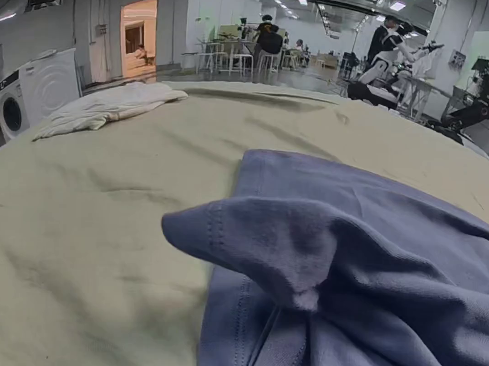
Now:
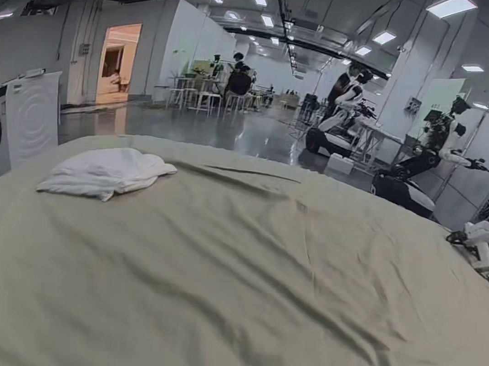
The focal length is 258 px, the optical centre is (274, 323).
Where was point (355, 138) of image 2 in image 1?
[400, 94]
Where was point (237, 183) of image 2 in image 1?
[260, 99]
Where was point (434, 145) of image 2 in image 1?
[485, 95]
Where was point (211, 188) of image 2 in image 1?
[225, 103]
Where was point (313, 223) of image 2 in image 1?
[358, 132]
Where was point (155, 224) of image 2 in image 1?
[144, 135]
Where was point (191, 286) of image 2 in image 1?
[167, 183]
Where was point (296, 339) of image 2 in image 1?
hidden
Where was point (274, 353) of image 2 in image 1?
hidden
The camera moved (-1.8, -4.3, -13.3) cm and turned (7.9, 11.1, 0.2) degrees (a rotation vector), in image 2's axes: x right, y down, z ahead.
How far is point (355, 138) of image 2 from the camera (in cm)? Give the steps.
In image 1: (400, 94)
Lens distortion: too large to triangulate
Depth ≈ 318.7 cm
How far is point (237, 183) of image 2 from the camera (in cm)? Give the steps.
In image 1: (260, 99)
Lens distortion: too large to triangulate
Depth ≈ 54.1 cm
